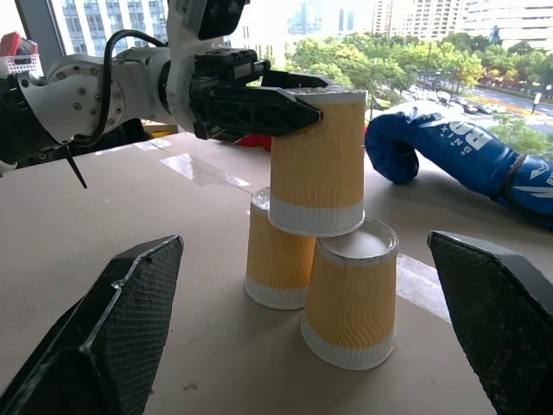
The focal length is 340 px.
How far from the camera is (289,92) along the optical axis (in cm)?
21.0

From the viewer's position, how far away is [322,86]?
0.843 ft

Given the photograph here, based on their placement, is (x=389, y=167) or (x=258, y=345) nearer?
(x=258, y=345)

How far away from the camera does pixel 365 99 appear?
0.211 meters

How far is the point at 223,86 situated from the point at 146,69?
0.248 ft

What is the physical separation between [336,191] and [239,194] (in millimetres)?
273

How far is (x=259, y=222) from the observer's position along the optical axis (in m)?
0.273

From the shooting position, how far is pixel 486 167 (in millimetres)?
402

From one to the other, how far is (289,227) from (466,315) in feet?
0.510

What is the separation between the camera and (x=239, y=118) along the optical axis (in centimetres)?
22.2

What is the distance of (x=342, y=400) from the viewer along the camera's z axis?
0.206m

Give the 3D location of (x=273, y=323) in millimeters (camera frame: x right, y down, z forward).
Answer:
(1, 89, 265)

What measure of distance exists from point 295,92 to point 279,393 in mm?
189

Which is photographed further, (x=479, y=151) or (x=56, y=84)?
(x=479, y=151)

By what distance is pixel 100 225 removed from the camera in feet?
1.400

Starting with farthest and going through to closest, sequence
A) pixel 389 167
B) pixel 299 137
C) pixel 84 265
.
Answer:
1. pixel 389 167
2. pixel 84 265
3. pixel 299 137

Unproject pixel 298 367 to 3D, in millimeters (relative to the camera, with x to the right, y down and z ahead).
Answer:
(18, 107, 229)

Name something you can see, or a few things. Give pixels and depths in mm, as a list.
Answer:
- cups [350,293]: 217 mm
